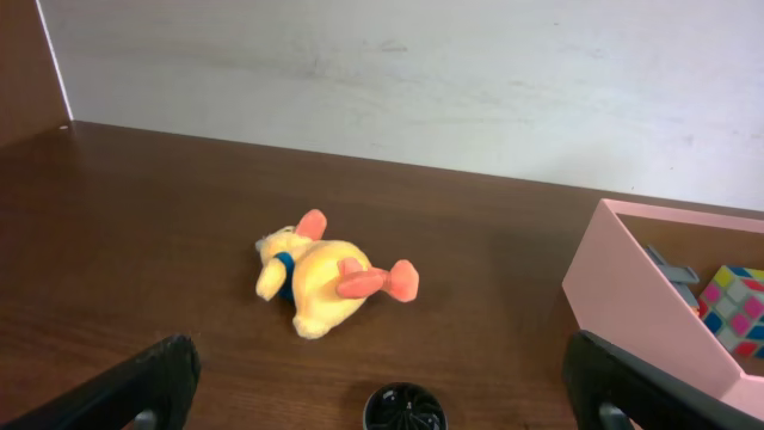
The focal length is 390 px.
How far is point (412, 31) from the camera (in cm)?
52.4
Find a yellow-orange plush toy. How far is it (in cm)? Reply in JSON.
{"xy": [319, 272], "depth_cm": 29.8}
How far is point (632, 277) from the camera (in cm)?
27.7
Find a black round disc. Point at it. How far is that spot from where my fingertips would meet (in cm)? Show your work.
Where the fingertips would meet: pixel (376, 353), depth ≈ 9.5 cm
Black round disc: pixel (401, 407), depth ≈ 24.2 cm
Forward = object depth − fingertip depth = 24.2 − 9.5 = 14.7 cm
Right of the fingertips ≈ 1.4 cm
Down from the fingertips ≈ 8.7 cm
Straight-line distance = √(forward² + right² + down²) = √(14.7² + 1.4² + 8.7²) = 17.1 cm
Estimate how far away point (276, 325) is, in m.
0.315
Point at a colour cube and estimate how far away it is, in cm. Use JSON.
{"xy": [731, 302], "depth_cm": 33.0}
